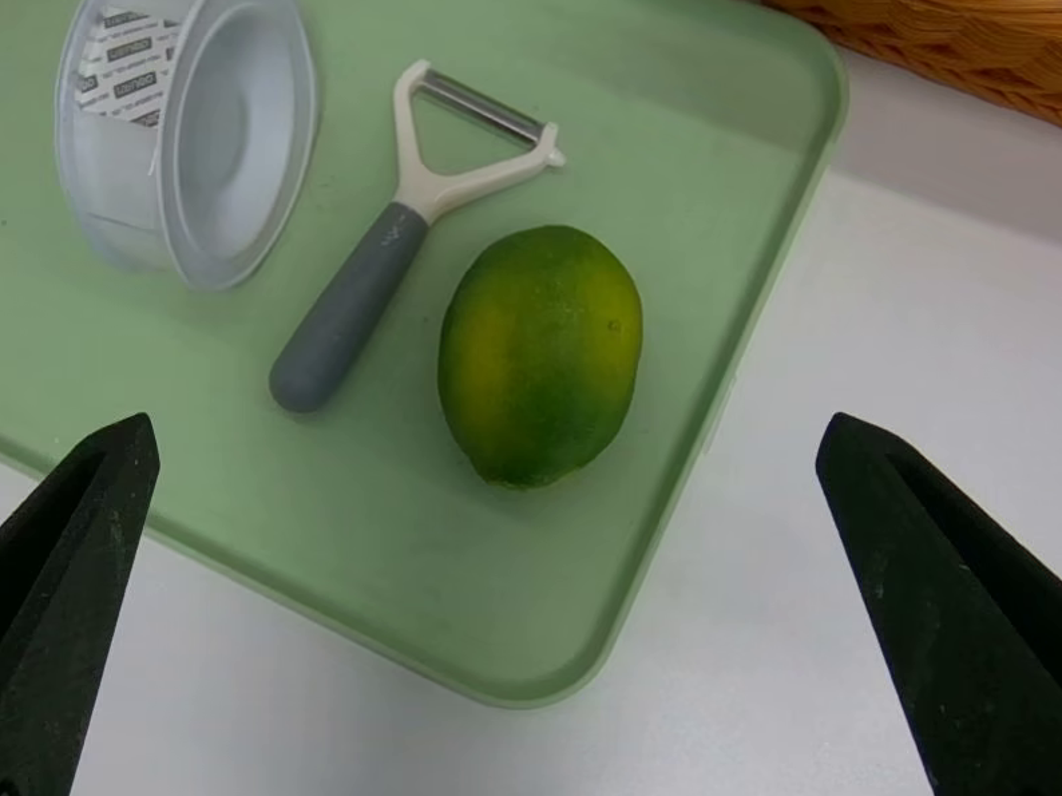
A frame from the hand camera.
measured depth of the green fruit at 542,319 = 25 centimeters
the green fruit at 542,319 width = 6 centimeters
